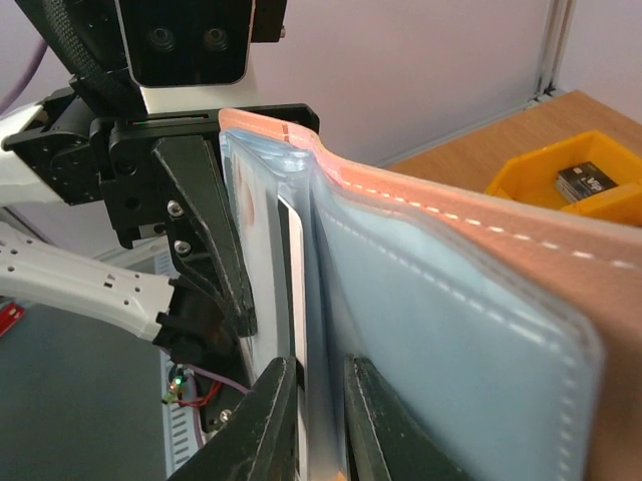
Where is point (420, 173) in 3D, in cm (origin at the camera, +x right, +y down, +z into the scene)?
(18.4, -11.5, 70.9)

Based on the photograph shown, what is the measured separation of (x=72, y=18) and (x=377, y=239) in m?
0.203

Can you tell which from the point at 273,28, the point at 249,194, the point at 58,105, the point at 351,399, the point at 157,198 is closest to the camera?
the point at 351,399

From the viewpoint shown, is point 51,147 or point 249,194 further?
point 51,147

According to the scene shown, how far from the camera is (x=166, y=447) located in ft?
1.615

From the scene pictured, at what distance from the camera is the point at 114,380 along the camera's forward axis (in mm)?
573

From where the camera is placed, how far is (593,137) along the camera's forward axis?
57.4 centimetres

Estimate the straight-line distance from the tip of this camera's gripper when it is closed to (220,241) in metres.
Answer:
0.062

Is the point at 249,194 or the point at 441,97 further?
the point at 441,97

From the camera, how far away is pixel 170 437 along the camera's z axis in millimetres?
499

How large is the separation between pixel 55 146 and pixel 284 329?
0.227 meters

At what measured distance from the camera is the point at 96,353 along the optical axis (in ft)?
2.009

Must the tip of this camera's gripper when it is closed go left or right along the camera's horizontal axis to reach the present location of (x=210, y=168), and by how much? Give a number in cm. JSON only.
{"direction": "left", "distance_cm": 4.1}

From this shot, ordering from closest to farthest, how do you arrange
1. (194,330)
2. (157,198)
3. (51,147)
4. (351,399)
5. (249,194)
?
(351,399)
(249,194)
(157,198)
(51,147)
(194,330)

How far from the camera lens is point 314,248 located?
8.8cm

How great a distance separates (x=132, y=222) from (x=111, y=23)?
0.323ft

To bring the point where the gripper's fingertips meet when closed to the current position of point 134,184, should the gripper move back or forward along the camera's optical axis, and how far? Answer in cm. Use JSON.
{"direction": "forward", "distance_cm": 7.0}

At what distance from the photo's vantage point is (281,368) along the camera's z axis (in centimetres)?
8.3

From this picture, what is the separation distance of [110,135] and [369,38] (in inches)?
23.00

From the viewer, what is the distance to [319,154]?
0.085 metres

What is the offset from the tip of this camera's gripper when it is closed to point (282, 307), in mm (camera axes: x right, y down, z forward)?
(-10, -16, 5)

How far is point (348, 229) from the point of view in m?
0.078

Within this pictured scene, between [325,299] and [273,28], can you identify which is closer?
[325,299]

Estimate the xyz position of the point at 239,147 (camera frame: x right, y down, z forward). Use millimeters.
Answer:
(-22, -25, 112)

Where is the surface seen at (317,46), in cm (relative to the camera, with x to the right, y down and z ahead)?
(-0.1, -30.3, 62.2)

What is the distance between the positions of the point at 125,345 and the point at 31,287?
25.3cm

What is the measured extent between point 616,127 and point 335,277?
80.0cm
